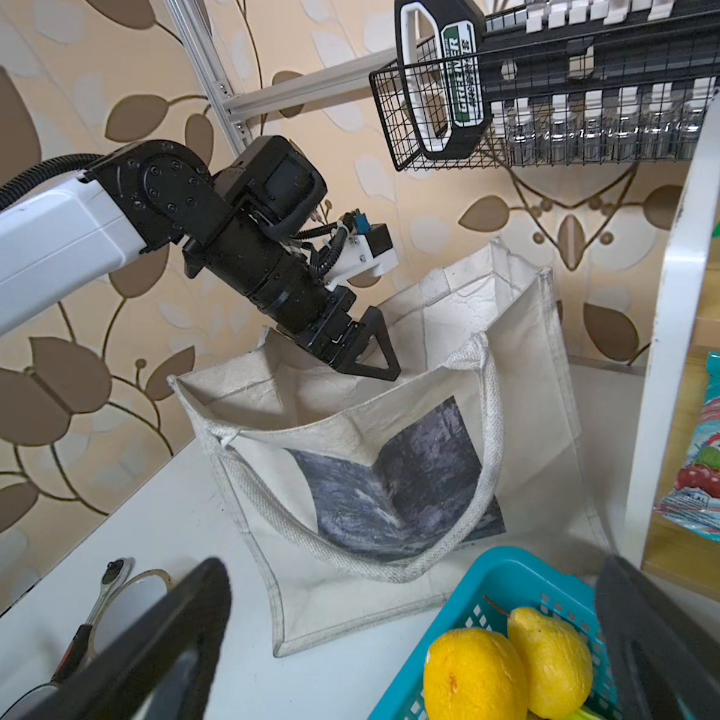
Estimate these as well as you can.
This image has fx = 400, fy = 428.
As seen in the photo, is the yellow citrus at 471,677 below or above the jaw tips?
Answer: below
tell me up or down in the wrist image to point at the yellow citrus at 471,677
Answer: down
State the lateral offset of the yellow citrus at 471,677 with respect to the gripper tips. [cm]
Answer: right 3.8
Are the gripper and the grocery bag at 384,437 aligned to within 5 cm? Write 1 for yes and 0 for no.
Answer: 0
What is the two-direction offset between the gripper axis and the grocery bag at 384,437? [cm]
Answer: left 1.9 / down 9.9
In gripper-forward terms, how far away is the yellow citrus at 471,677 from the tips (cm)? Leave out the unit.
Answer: 7.7
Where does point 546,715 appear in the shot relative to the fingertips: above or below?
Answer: below
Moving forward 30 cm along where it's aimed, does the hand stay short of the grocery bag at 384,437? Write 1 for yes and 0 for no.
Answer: 0
